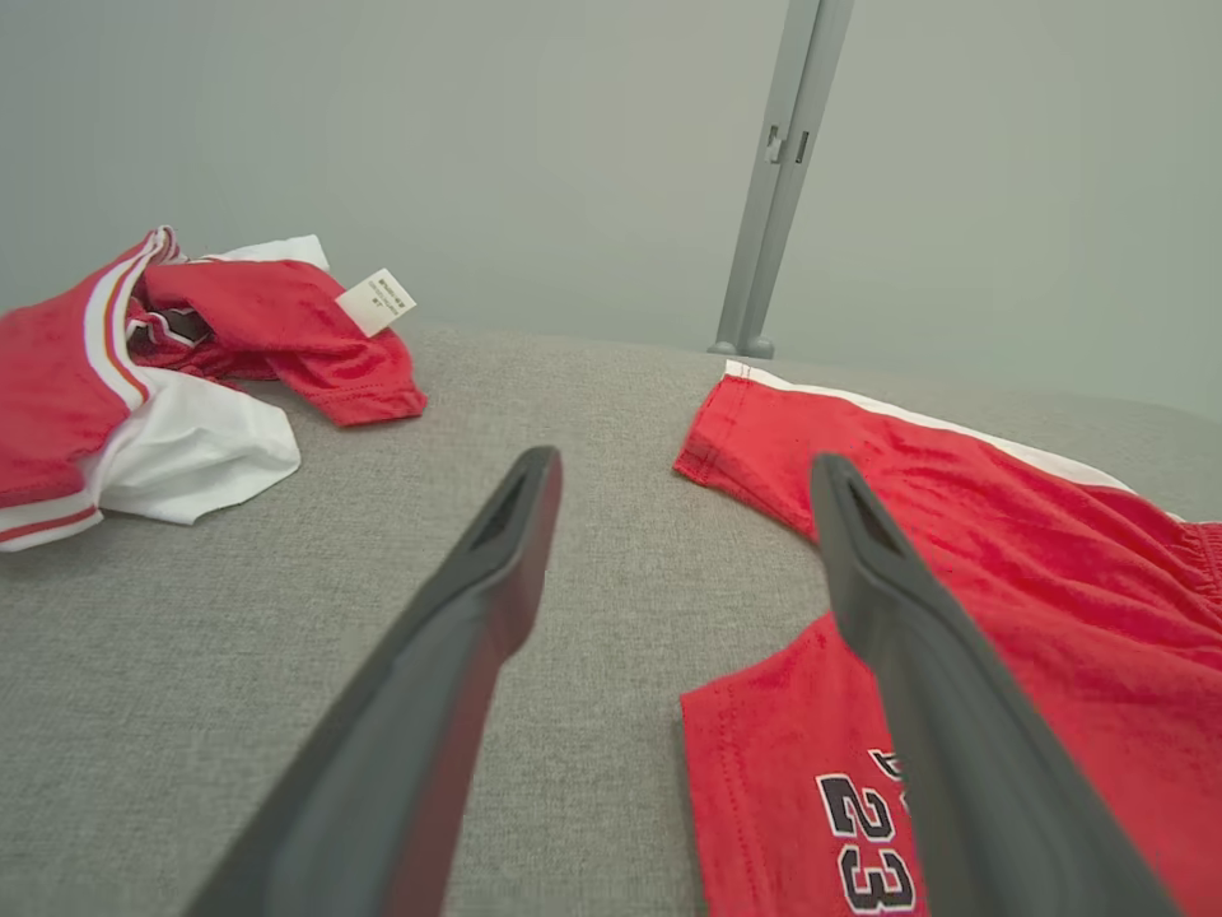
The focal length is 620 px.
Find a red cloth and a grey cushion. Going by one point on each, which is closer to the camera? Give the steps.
Red cloth: pixel (256, 307), depth ~ 29.3 cm
Grey cushion: pixel (98, 676), depth ~ 18.0 cm
Comparison: 18.0 < 29.3
Answer: grey cushion
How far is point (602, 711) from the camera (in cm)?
20.1
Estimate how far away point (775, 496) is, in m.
0.288
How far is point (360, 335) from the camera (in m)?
0.315
